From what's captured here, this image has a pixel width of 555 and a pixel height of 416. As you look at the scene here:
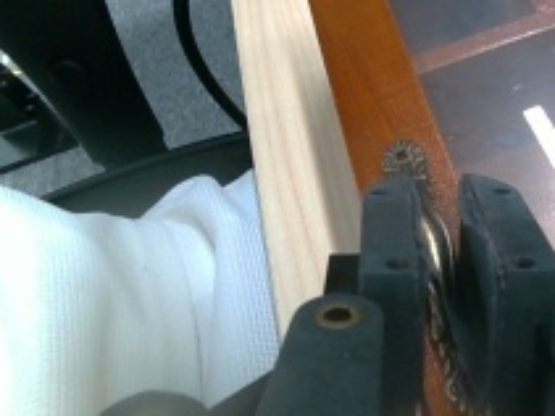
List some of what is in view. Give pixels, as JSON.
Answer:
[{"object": "metal clasp", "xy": [409, 164]}]

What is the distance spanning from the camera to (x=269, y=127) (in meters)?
0.242

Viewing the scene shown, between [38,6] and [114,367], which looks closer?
[114,367]

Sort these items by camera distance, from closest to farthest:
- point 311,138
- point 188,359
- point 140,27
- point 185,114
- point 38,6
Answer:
point 311,138
point 188,359
point 38,6
point 185,114
point 140,27

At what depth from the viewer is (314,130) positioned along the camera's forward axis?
0.761 ft

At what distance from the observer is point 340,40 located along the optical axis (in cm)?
17.1

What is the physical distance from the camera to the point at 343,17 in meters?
0.176

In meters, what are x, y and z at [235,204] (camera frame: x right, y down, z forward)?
(-0.021, -0.002, 0.310)

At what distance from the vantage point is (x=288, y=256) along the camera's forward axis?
0.678ft

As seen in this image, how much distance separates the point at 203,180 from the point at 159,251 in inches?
2.26

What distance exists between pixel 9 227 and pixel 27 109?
1278 mm

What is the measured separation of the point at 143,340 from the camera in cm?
26.2

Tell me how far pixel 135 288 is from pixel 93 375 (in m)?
0.050

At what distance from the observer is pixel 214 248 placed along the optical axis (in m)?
0.293

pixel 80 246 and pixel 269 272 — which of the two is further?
pixel 80 246

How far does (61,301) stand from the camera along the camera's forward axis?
0.251m

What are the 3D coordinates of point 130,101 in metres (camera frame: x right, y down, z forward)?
(-0.108, -0.081, 0.457)

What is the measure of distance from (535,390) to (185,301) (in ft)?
0.734
